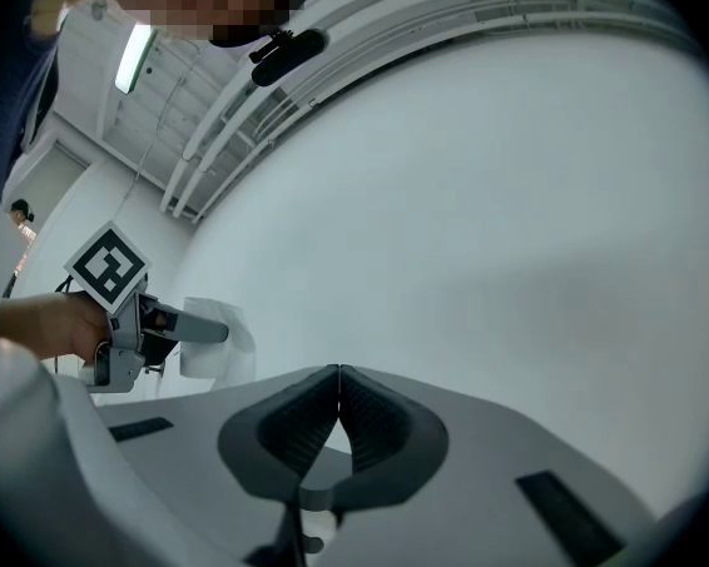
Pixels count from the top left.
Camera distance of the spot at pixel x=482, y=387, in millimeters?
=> I'd say 149 mm.
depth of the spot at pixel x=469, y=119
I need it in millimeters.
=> Maybe 277 mm.
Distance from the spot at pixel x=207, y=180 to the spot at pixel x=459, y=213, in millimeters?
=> Looks like 2112 mm.
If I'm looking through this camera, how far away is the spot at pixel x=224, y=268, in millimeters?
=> I'd estimate 590 mm.
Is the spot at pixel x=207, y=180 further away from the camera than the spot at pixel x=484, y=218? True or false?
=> True.
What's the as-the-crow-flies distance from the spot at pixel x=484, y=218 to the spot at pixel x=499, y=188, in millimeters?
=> Somewhere around 58 mm.
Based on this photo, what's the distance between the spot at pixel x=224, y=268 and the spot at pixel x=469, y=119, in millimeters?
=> ~818 mm
